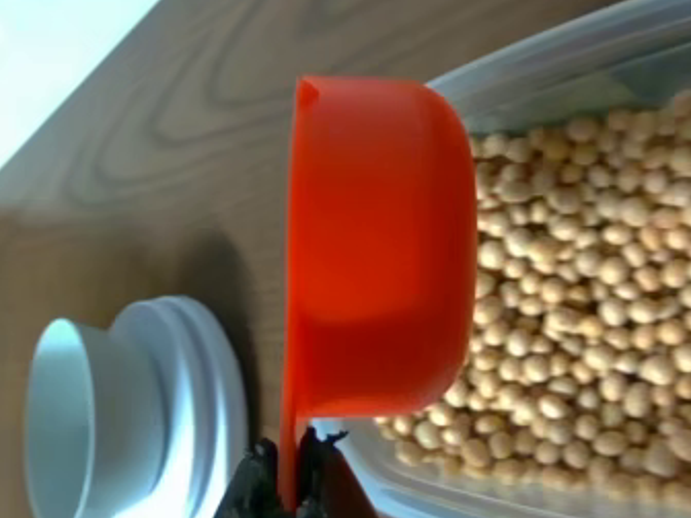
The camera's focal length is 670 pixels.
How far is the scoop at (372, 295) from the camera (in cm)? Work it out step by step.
Actual size ≈ 2.7 cm
Endpoints: (289, 292), (472, 299)
Apparent size = √((472 − 289)² + (299 − 292)²) = 183 px
Depth = focal length × actual size ÷ apparent size = 670 × 2.7 ÷ 183 = 9.9 cm
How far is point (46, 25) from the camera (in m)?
0.57
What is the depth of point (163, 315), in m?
0.38
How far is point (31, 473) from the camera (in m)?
0.40
